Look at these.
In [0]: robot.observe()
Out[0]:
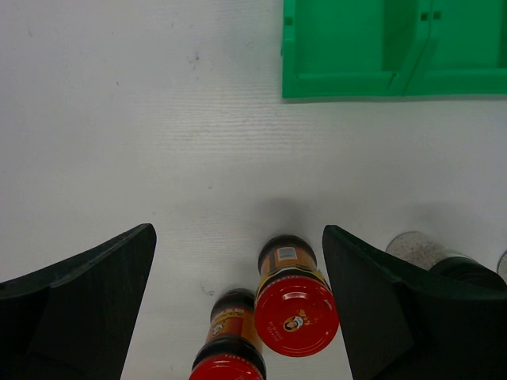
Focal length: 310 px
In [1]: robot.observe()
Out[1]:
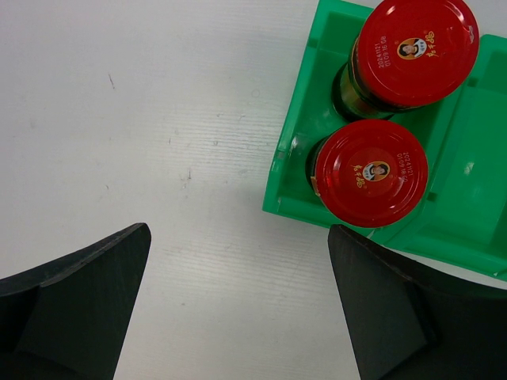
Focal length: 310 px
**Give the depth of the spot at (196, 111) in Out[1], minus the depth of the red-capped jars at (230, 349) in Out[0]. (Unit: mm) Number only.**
70

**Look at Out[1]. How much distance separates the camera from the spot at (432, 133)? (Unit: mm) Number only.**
232

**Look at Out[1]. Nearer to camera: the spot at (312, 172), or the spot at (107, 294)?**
spot at (107, 294)

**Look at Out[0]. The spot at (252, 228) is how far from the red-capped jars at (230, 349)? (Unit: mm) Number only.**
141

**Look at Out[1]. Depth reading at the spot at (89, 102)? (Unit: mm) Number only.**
340

